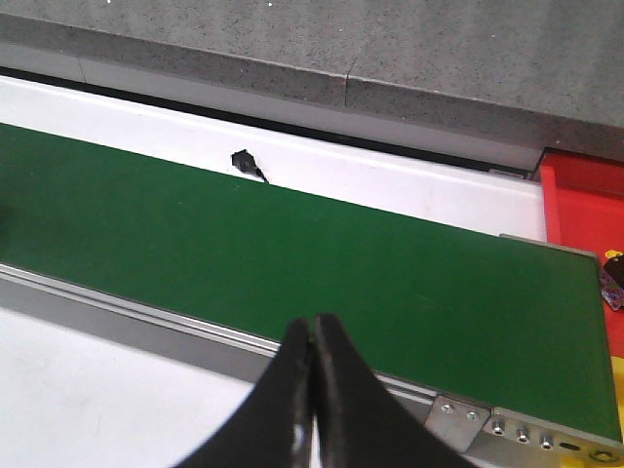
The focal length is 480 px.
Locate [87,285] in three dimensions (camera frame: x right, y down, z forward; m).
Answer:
(-0.160, 0.045, 0.348)

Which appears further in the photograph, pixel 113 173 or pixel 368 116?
pixel 368 116

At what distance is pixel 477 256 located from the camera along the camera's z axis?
378mm

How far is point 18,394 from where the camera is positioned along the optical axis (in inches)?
14.25

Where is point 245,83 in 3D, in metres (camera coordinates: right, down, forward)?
(-0.075, -0.163, 0.563)

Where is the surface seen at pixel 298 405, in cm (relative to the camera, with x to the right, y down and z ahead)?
(-0.2, 2.9, 7.7)

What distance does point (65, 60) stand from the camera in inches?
25.02

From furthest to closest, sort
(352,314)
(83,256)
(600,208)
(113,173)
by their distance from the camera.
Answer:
(600,208) > (113,173) > (83,256) > (352,314)

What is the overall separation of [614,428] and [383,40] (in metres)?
0.459

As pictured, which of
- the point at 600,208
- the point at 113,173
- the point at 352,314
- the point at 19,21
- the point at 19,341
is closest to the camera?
the point at 352,314

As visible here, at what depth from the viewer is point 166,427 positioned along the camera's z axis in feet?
1.144

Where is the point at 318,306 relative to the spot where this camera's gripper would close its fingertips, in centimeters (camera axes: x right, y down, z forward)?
(0.3, 2.8, 22.5)

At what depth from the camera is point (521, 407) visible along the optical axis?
0.295 meters

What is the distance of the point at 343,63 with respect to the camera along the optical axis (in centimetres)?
53.9

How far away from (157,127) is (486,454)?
0.499 meters

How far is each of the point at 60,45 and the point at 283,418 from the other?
0.666m

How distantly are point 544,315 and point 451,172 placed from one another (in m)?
0.252

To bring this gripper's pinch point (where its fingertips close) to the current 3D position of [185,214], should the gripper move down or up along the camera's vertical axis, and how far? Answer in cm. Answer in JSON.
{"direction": "up", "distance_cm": 3.9}

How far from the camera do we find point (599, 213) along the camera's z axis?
1.705ft

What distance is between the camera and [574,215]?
51.5 centimetres

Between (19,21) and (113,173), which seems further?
(19,21)

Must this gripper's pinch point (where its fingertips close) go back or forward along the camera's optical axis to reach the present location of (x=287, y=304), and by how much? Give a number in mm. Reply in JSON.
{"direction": "forward", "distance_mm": 225}

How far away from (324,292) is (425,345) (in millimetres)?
79

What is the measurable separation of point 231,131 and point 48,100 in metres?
0.252

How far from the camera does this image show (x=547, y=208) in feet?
1.602

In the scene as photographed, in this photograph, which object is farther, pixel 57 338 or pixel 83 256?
pixel 57 338

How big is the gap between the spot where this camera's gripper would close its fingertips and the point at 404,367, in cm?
21.2
